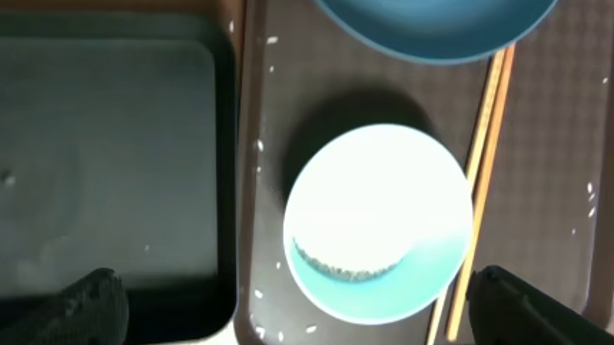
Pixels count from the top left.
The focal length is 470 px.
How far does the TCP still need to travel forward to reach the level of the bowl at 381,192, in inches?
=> 7.6 inches from the fingertips.
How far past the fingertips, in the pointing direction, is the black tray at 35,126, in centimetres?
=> About 17.7 centimetres, forward only.
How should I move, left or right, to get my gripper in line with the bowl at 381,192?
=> Right, as far as I can tell.
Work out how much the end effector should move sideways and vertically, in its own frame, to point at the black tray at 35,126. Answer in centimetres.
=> The gripper should go 15.4 centimetres to the left and 4.8 centimetres down.
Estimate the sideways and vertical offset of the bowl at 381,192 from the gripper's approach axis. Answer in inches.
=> To center the bowl at 381,192 on the tool axis, the gripper moves 2.3 inches to the right and 4.2 inches down.
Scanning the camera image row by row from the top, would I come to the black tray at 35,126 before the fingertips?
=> Yes.
